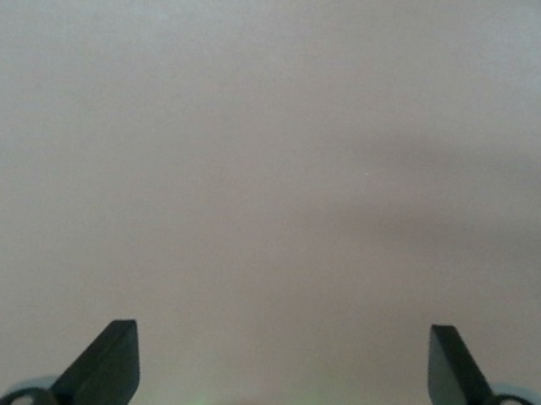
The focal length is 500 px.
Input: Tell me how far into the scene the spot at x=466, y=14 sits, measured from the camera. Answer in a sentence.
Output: In camera coordinates, the spot at x=466, y=14 has a depth of 581 millimetres.
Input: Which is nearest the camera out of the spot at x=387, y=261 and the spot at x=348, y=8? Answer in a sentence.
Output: In the depth comparison of the spot at x=387, y=261 and the spot at x=348, y=8, the closer one is the spot at x=348, y=8.
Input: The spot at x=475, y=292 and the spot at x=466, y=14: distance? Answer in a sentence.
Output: From the spot at x=475, y=292 to the spot at x=466, y=14 it is 380 millimetres.
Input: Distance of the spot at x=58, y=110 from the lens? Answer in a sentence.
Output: The estimated depth of the spot at x=58, y=110 from the camera is 647 millimetres.
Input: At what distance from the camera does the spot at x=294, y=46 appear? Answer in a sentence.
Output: The camera is separated from the spot at x=294, y=46 by 605 millimetres.
